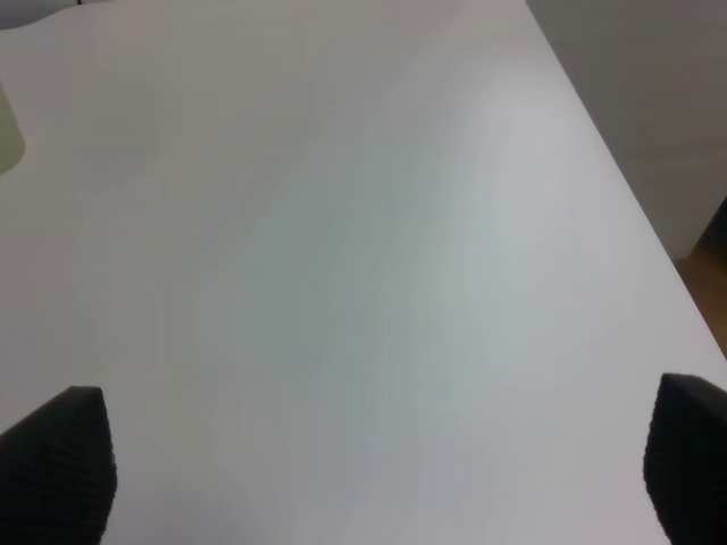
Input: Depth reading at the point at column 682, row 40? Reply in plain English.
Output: 79.5 cm, roughly.
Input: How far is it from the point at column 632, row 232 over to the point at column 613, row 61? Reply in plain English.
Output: They're about 45.0 cm apart.
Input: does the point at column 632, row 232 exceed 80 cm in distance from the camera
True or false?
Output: False.
